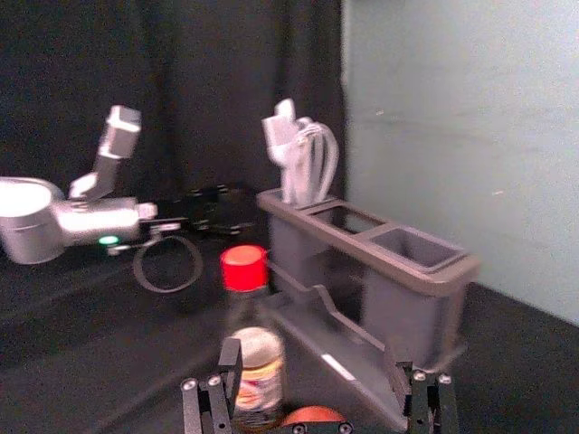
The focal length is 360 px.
delta depth the spot at pixel (x=498, y=207) vs the spot at pixel (x=303, y=297)? Round it.
36cm.
Please report the distance between the lens and the spot at pixel (x=214, y=50). Round it.
85cm.
Looking at this photo, what's the depth of the spot at pixel (x=241, y=200)? Round it.
87cm.
How far off is the spot at pixel (x=516, y=344) from whoever took this picture? Round it.
40cm.
